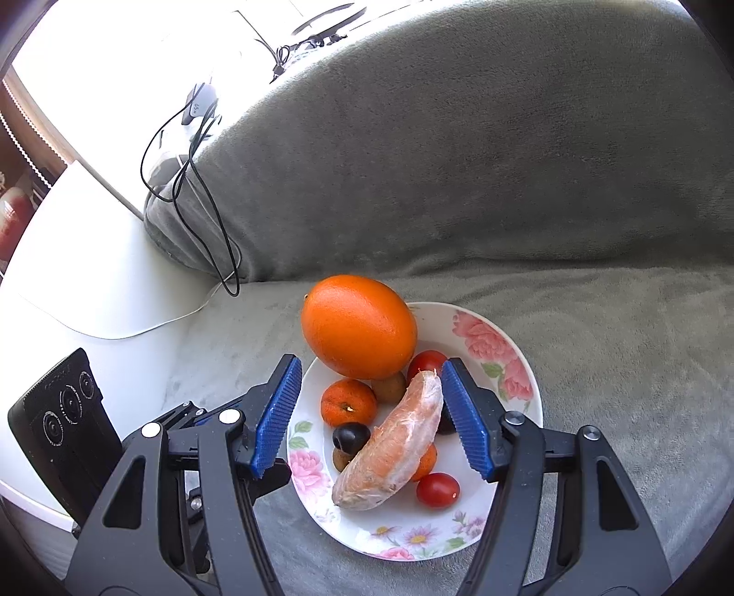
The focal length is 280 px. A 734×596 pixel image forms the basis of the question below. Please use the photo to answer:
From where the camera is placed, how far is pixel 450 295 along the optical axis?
0.223 metres

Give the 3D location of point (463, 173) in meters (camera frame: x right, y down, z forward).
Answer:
(0.062, -0.076, 0.169)

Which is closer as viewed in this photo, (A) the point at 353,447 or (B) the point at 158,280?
(A) the point at 353,447

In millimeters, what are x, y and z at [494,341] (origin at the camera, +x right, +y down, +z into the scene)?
(76, 31, 158)

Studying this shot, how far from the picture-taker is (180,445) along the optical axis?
0.061 metres

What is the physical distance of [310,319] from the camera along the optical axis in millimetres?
167

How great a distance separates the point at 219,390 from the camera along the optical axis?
12.27 inches

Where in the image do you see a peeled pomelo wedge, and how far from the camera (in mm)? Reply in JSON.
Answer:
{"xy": [390, 444], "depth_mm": 126}

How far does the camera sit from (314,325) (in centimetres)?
16.4

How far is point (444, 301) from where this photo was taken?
222mm

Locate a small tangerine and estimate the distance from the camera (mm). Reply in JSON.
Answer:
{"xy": [348, 401], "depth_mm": 179}

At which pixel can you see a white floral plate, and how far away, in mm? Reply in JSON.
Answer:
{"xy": [518, 362], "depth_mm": 141}

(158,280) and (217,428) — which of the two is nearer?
(217,428)

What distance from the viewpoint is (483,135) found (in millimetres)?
139

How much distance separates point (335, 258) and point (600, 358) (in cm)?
26.9

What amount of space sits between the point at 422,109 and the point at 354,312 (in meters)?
0.124

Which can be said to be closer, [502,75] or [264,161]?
[502,75]

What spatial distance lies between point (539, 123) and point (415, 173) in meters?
0.092

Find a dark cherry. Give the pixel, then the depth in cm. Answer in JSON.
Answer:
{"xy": [350, 435], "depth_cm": 15.4}

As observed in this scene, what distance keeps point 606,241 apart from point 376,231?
19.7cm

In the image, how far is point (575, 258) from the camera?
179 millimetres
